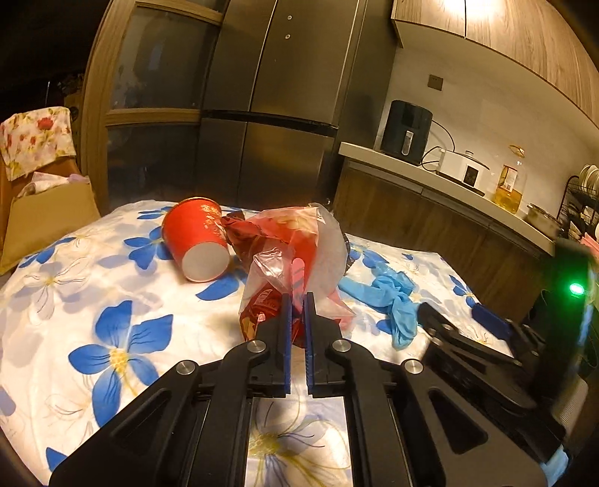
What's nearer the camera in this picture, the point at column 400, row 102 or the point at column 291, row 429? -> point at column 291, row 429
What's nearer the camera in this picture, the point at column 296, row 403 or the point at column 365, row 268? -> point at column 296, row 403
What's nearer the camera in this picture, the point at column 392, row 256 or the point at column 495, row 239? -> point at column 392, row 256
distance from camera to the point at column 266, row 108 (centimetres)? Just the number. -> 77.2
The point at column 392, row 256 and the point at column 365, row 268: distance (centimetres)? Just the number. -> 13.6
